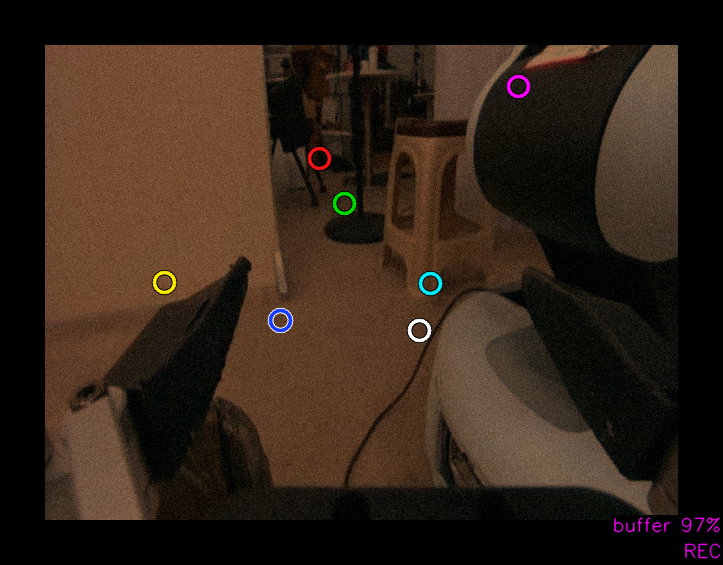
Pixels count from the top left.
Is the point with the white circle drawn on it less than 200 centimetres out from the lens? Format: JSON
{"estimate": true}

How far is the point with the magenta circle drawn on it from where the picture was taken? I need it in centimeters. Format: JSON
{"estimate_cm": 32.8}

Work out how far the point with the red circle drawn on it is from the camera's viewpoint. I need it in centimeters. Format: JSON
{"estimate_cm": 341.6}

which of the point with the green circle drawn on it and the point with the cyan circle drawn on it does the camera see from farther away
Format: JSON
{"estimate": "point with the green circle drawn on it"}

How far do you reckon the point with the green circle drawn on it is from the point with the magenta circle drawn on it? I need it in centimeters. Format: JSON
{"estimate_cm": 204.4}

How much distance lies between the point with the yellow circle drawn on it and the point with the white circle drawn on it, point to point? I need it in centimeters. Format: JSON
{"estimate_cm": 89.1}

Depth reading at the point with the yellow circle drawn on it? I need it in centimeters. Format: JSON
{"estimate_cm": 113.5}

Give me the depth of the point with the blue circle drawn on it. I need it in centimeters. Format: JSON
{"estimate_cm": 105.4}

